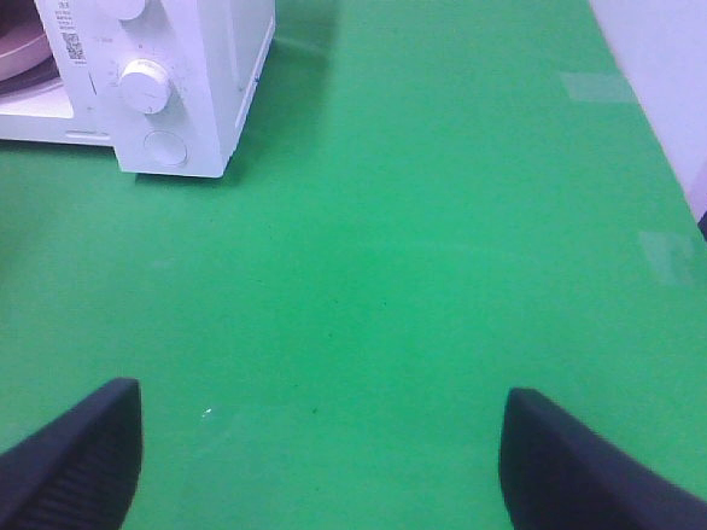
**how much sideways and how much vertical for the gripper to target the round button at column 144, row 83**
12.7 centimetres left; 4.0 centimetres up

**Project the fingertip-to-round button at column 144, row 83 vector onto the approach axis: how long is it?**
~36.3 centimetres

